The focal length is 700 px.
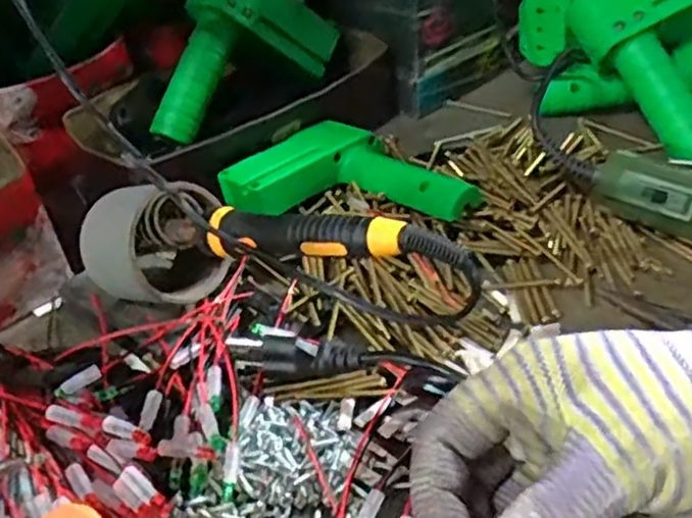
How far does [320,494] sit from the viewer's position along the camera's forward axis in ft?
1.051

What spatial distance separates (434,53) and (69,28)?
277 millimetres

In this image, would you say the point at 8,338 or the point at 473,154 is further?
the point at 473,154

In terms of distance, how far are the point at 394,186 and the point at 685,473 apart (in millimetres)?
279

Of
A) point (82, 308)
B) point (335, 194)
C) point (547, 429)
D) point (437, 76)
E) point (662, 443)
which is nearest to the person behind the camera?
point (662, 443)

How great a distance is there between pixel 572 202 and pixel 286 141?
0.199 meters

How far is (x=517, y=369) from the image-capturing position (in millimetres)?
249

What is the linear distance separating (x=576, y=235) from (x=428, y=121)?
0.600 feet

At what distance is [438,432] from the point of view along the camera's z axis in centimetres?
24.8

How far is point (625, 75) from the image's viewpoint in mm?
520

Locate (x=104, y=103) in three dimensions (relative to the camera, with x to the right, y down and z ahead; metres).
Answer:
(-0.182, -0.117, 0.530)

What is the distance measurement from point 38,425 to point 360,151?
268 mm

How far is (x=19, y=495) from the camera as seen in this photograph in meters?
0.290

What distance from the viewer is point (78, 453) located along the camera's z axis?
0.313 meters

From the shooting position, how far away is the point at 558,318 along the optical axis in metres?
0.400

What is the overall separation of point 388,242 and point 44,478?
17.7cm

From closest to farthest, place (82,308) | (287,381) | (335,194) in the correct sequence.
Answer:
(287,381), (82,308), (335,194)

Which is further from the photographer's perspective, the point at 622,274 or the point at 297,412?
the point at 622,274

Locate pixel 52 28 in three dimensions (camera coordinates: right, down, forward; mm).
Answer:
(-215, -170, 517)

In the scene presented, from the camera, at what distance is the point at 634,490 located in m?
0.216

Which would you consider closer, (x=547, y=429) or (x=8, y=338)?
(x=547, y=429)

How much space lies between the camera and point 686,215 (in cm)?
40.4

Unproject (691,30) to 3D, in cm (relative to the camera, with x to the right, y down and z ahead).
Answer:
(26.4, -17.5, 53.9)
